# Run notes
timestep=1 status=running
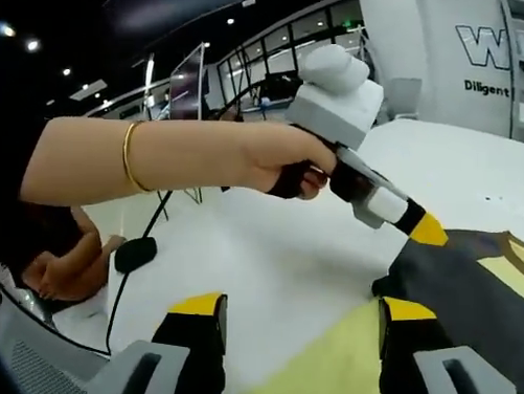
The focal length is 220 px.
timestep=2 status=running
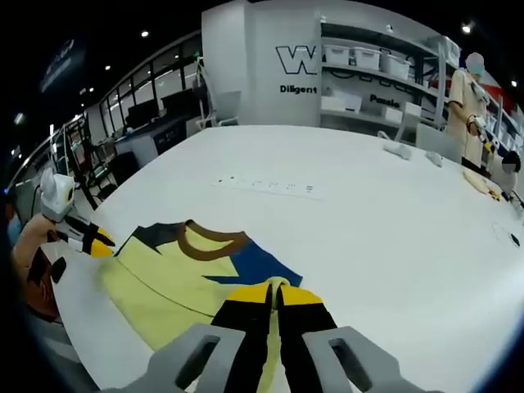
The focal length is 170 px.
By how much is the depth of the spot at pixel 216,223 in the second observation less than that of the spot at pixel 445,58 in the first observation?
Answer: 1037 millimeters
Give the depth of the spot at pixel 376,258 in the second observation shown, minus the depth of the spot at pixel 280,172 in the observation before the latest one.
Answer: 50 millimeters
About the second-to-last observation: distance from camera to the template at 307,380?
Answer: 131 millimeters
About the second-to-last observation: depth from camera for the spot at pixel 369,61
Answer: 1841 millimeters
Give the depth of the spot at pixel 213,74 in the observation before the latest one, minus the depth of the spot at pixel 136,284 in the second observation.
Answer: 5282 millimeters
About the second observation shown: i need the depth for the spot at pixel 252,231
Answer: 301 millimeters
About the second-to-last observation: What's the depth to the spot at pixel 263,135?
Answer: 161 millimeters
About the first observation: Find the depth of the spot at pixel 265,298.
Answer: 227 millimeters
